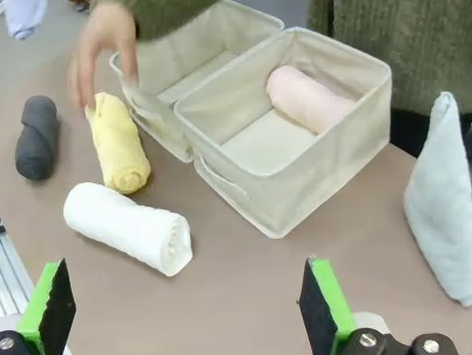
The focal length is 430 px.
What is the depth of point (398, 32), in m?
0.579
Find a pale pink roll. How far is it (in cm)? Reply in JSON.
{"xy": [298, 96], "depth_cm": 69.2}
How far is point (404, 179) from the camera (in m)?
0.602
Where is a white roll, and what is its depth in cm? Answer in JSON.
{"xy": [152, 235], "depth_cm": 57.4}
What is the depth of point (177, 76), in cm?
91.1
